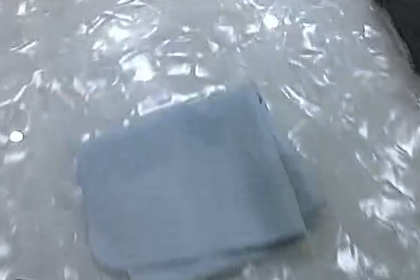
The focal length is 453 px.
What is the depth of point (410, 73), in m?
0.217
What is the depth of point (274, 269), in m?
0.176
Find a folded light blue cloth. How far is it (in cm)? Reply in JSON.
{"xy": [193, 188], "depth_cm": 19.0}
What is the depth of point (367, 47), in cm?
22.5
